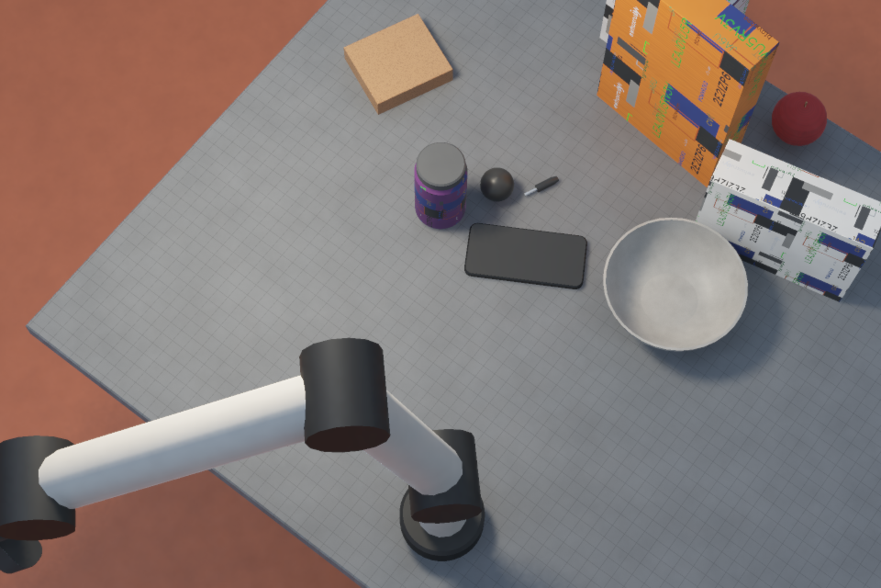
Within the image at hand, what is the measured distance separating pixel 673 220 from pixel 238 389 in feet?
1.851

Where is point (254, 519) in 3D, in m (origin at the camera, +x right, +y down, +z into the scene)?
(-0.315, 0.382, 2.639)

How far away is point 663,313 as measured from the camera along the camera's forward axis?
6.233 feet

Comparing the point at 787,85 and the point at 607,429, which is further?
the point at 787,85

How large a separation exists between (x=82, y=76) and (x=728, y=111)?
1.565 m

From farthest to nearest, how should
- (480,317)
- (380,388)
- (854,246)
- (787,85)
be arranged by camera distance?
(787,85)
(480,317)
(854,246)
(380,388)

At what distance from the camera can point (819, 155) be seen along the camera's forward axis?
199.0 centimetres

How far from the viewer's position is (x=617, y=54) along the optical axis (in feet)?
6.255

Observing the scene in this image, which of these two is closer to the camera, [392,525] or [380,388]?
[380,388]

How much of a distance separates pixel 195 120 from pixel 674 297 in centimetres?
131.5

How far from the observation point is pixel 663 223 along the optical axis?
189.6 centimetres

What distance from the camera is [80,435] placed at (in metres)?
2.695

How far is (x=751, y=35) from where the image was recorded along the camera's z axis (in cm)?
172.7

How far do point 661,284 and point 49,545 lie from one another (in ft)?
4.087

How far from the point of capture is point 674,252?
1.920 metres

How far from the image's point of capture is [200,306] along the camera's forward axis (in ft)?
6.248

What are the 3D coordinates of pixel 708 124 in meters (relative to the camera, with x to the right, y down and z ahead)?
(0.320, -0.202, 1.857)
